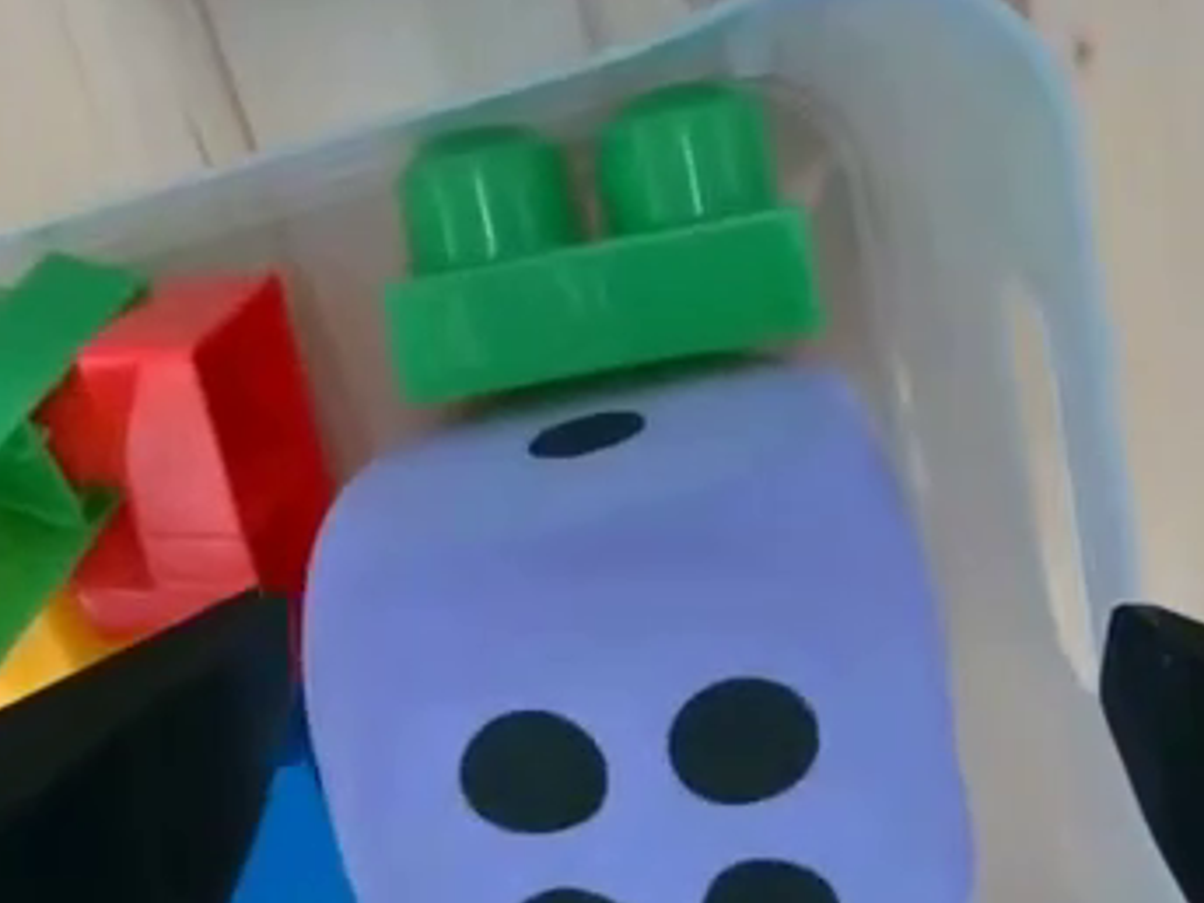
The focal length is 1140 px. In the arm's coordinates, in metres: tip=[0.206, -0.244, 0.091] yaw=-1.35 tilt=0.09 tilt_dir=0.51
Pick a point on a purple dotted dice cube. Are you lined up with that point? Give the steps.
Purple dotted dice cube: at (649, 708)
Where the gripper would land: (699, 591)
Gap right in the image ≈ -0.005 m
Gap up in the image ≈ -0.013 m
Image right, in the arm's axes = (cos(yaw), sin(yaw)) = (cos(-1.35), sin(-1.35)) = (0.219, -0.976)
Image up, in the arm's axes = (-sin(yaw), cos(yaw)) = (0.976, 0.219)
Move = gap right × image right + gap up × image up = -0.005 × (0.219, -0.976) + (-0.013) × (0.976, 0.219) = (-0.014, 0.002) m
Goal = tip + move = (0.206, -0.244) + (-0.014, 0.002) = (0.192, -0.242) m
Distance to move = √((-0.014)² + 0.002²) = 0.014 m
Lined up (within 0.02 m)? 0.014 < 0.02, so yes
